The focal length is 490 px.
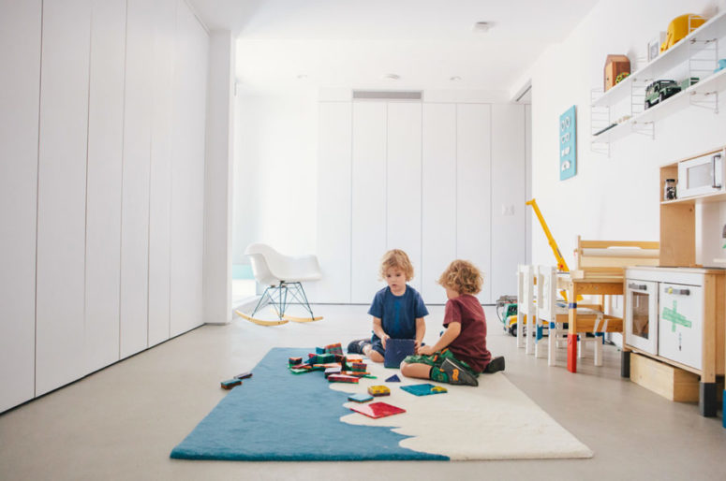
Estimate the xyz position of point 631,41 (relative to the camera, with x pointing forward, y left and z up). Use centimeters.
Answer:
(346, -189, 140)

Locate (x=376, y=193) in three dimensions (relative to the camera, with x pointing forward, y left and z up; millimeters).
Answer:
(6375, -170, 614)

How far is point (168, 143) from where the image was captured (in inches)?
143

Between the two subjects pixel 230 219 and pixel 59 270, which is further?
pixel 230 219

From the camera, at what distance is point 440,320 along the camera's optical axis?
4.88m

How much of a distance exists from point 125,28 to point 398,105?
157 inches

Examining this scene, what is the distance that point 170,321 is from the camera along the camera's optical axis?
12.1 feet

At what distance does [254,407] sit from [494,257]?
190 inches

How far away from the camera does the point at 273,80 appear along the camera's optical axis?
243 inches

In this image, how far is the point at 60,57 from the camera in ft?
7.57

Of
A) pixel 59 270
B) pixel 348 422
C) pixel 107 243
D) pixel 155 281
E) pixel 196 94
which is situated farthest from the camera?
pixel 196 94

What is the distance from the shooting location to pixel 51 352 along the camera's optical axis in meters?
2.27

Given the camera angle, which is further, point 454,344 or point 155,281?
point 155,281

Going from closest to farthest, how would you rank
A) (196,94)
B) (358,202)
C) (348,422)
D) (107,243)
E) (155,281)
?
(348,422), (107,243), (155,281), (196,94), (358,202)

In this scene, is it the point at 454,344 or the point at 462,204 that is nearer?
the point at 454,344

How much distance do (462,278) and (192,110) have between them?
2.80 meters

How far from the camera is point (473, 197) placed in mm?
6387

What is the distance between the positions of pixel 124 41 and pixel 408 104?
4.06 m

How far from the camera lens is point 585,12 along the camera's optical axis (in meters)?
4.11

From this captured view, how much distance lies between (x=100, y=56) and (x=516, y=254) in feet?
17.0

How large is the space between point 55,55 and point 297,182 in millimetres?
4496

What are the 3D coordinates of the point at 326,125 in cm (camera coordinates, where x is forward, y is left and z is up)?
(638, 47, 149)

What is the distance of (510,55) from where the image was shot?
5.27m
